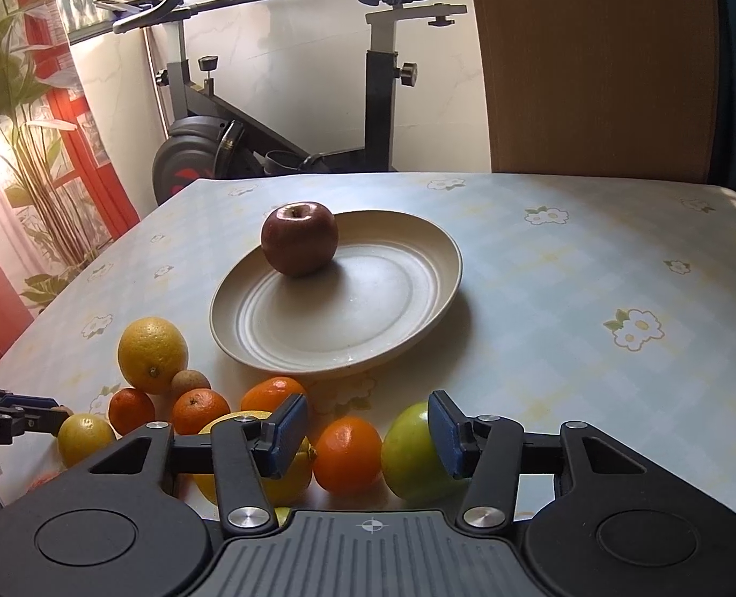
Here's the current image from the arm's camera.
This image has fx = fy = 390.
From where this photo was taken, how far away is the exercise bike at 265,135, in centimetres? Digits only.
94.9
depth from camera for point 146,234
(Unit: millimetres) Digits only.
541
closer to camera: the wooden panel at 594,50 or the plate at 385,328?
plate
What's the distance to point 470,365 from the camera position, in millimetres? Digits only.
244
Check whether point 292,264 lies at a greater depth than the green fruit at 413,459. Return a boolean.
true
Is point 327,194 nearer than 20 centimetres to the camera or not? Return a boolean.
false
